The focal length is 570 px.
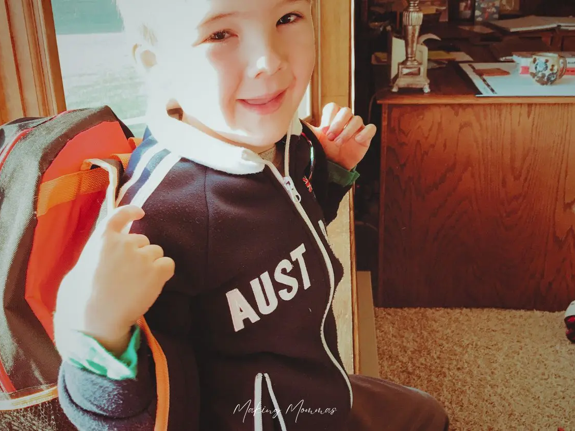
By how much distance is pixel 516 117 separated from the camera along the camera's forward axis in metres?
1.58

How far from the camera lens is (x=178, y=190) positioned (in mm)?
596

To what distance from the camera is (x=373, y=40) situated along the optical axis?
102 inches

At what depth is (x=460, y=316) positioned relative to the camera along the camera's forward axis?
5.85 feet

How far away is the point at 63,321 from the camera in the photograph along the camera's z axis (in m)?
0.49

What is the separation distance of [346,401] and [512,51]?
5.86ft

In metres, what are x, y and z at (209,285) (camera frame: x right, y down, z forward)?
(-0.08, 0.08, 0.61)

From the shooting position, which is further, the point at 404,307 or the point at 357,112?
the point at 357,112

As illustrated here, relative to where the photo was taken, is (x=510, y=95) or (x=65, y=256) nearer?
(x=65, y=256)

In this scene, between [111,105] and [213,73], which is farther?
[111,105]

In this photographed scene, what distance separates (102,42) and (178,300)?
2.12 feet

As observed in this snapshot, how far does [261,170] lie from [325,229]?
0.17 metres

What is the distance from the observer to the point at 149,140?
2.22 ft

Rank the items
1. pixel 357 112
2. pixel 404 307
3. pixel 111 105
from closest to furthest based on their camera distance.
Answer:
pixel 111 105
pixel 404 307
pixel 357 112

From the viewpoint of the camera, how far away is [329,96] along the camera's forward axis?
158 centimetres

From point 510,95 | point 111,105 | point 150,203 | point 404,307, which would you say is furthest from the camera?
point 404,307

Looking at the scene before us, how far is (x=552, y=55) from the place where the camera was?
1636 millimetres

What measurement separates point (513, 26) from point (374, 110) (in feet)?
2.25

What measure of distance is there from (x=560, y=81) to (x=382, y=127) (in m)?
0.55

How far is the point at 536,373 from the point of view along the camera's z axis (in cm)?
154

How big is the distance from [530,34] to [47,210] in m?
2.32

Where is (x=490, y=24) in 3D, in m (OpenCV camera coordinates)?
(0.95, -0.89, 2.65)

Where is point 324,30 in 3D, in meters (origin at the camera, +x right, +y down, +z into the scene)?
(0.10, -0.49, 1.51)
